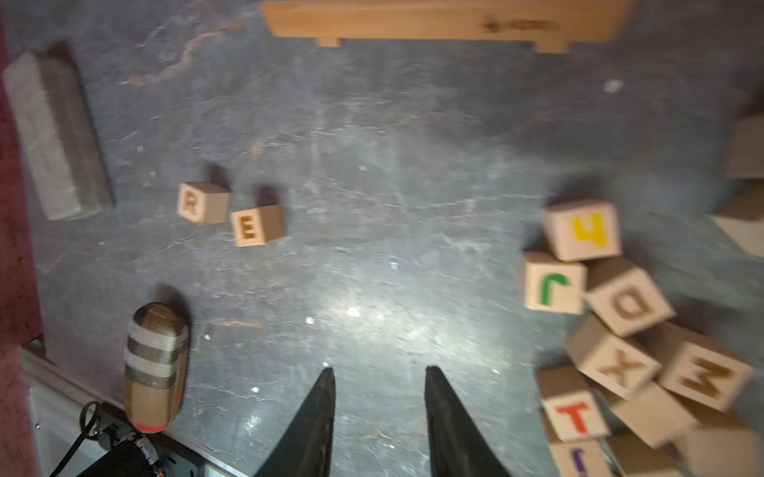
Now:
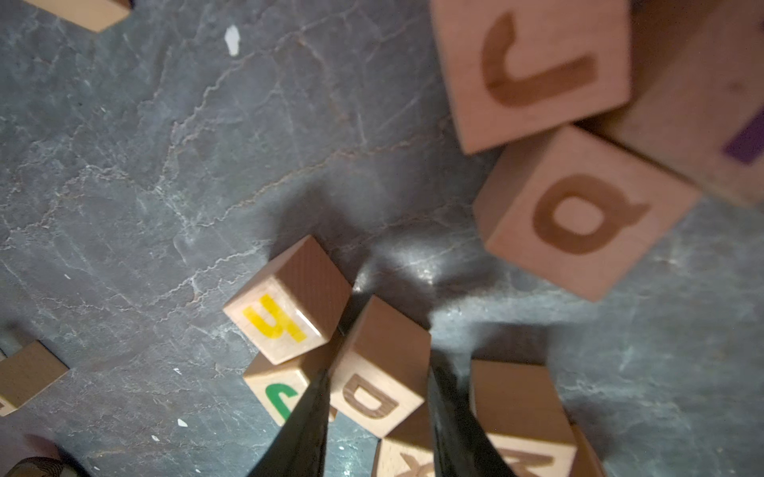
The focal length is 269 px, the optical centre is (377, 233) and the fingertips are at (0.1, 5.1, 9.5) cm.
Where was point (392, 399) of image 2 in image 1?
[649, 307]
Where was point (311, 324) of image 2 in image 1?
[617, 240]
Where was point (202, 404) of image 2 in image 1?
[391, 299]
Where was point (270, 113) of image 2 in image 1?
[609, 125]
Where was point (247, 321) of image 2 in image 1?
[568, 225]
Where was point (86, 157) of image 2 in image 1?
[459, 104]
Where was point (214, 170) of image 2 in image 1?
[548, 142]
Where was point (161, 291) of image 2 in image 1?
[437, 201]
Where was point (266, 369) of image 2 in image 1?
[552, 261]
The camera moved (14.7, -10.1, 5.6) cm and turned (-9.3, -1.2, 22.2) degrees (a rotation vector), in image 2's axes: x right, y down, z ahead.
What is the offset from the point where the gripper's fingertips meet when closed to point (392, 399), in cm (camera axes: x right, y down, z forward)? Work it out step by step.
Match in image 1: (649, 307)
Lens distortion: small
Corrected for the turn = (649, 307) rotated by (9.3, 1.2, -22.2) degrees = (660, 153)
Shift in x = 660 - 392 = 268 px
Pixels from centre = 660 - 377 = 283 px
Depth = (focal length * move right - pixels from centre * move ahead) / shift = (269 * 14.7 - 283 * 5.6) / 268 = (3954.3 - 1584.8) / 268 = 2369.5 / 268 = 8.8 cm
Right of the camera ≈ 0.5 cm
Down from the camera ≈ 5.1 cm
From the fingertips = (right, down, depth) - fingertips = (0.5, 5.1, 8.8) - (0.1, 5.1, 9.5) = (0.4, 0.0, -0.7) cm
Between the fingers? yes
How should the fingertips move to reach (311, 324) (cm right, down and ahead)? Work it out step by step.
Match in image 1: (617, 240)
Lens distortion: small
Corrected for the turn = (617, 240) rotated by (9.3, 1.2, -22.2) degrees = (612, 99)
Shift in x = 612 - 311 = 301 px
Pixels from centre = 612 - 377 = 235 px
Depth = (focal length * move right - pixels from centre * move ahead) / shift = (269 * 14.7 - 235 * 5.6) / 301 = (3954.3 - 1316) / 301 = 2638.3 / 301 = 8.8 cm
Right of the camera ≈ -2.1 cm
Down from the camera ≈ 2.8 cm
From the fingertips = (right, down, depth) - fingertips = (-2.1, 2.8, 8.8) - (0.1, 5.1, 9.5) = (-2.2, -2.3, -0.7) cm
Between the fingers? no
